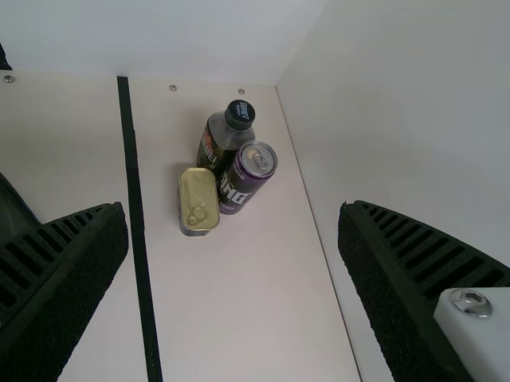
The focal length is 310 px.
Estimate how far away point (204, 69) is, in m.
0.60
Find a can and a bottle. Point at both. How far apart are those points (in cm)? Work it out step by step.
Can: pixel (256, 162), depth ~ 41.3 cm
Bottle: pixel (229, 130), depth ~ 43.3 cm
Difference in the image plane ~ 5.9 cm
Depth difference = 43.3 - 41.3 = 2.0 cm
Distance = sqrt(difference in the image plane**2 + depth difference**2) = sqrt(5.9**2 + 2.0**2) = 6.2 cm
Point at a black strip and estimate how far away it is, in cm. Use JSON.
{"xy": [140, 280], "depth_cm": 44.4}
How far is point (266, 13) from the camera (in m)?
0.51
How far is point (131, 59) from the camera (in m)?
0.54
